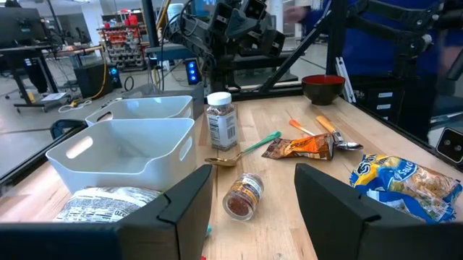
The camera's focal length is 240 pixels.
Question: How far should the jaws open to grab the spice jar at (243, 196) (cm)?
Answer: 3.8

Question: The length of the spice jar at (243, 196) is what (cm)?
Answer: 6.1

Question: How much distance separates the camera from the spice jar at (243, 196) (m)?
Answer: 0.282

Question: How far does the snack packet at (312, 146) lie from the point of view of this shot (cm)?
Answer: 39.4

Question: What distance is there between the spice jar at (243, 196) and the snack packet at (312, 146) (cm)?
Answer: 17.3

